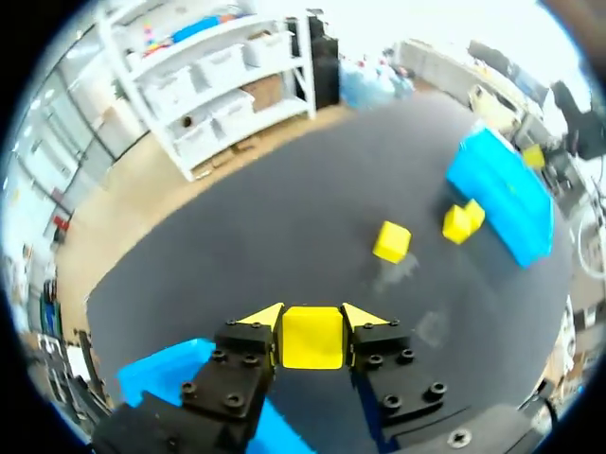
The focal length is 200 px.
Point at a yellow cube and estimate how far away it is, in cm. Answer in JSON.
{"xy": [392, 243], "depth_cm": 20.3}
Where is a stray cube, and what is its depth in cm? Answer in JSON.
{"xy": [476, 215], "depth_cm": 20.9}
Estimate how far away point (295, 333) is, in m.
0.09
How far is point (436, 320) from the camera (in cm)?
18.7
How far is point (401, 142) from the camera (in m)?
0.31
